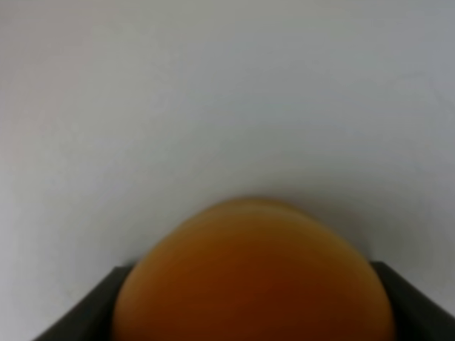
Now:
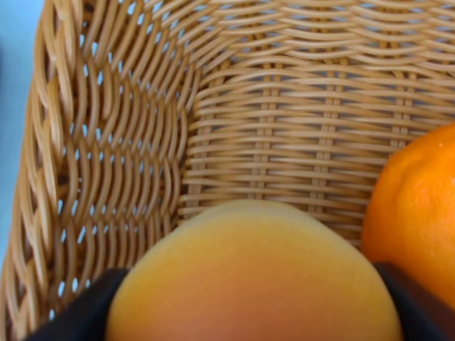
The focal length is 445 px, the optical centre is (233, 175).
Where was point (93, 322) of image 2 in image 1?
on the gripper
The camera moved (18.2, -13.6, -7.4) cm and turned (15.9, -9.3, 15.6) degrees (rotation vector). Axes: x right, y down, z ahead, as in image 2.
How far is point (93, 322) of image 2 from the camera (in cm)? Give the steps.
Match in image 1: it moves with the camera, so can't triangulate
Depth ≈ 9.9 cm
